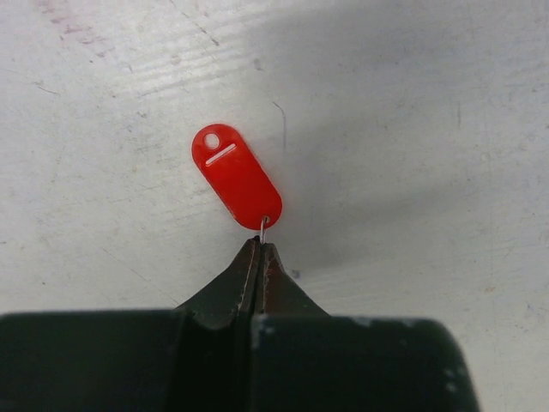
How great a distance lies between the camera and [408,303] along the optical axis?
166 millimetres

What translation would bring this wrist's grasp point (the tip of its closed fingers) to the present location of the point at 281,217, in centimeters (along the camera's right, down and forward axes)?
(0.9, -1.4, 0.1)

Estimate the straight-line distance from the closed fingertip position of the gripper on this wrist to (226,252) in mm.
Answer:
19

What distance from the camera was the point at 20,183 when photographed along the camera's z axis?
14.9 cm

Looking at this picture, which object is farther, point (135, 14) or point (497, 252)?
point (497, 252)

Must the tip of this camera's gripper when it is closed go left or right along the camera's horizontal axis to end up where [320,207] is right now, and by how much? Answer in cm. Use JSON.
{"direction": "right", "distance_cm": 2.6}

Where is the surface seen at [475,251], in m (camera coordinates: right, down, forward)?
(0.093, 0.019, 0.153)

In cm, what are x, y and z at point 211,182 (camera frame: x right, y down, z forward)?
(-2.5, -1.1, 14.0)

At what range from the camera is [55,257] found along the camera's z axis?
163 millimetres

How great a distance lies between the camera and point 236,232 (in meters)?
0.154

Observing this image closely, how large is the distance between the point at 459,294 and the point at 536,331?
4.9 cm

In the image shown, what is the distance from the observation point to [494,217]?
14.6 cm

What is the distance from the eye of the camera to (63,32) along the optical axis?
0.124 m

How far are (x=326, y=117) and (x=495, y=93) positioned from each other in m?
0.064

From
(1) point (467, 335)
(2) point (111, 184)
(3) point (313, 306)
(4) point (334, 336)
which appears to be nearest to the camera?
(4) point (334, 336)

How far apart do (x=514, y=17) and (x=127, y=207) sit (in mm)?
167

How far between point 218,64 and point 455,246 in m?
0.129

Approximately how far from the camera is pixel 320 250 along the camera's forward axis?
0.156 meters

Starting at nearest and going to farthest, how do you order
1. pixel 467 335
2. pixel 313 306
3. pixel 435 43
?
pixel 313 306
pixel 435 43
pixel 467 335

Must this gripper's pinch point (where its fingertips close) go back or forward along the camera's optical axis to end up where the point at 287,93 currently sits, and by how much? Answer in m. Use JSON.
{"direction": "back", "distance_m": 0.020}

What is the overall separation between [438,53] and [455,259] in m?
0.090

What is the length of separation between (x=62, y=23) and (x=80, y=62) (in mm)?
14

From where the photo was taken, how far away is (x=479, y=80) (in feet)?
0.409

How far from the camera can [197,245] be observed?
158mm

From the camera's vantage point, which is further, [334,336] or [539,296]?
[539,296]

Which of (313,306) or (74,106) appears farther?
(74,106)

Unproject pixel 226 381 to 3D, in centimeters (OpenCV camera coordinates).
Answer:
(-0.8, 3.1, 6.0)
